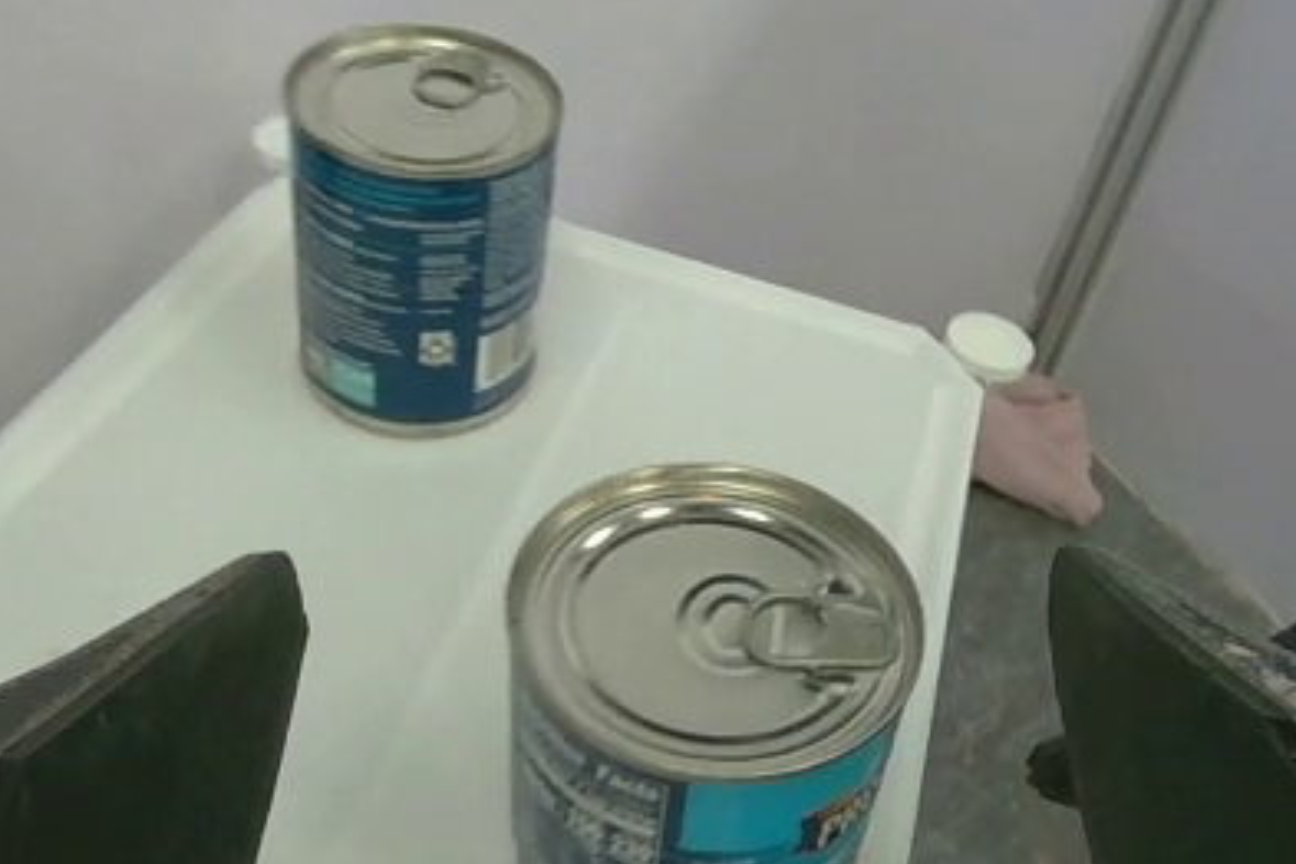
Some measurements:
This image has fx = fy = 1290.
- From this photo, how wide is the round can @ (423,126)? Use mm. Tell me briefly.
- From the image, the width of the round can @ (423,126) is estimated at 76 millimeters.
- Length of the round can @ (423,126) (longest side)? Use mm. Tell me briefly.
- The estimated length of the round can @ (423,126) is 135 millimeters.
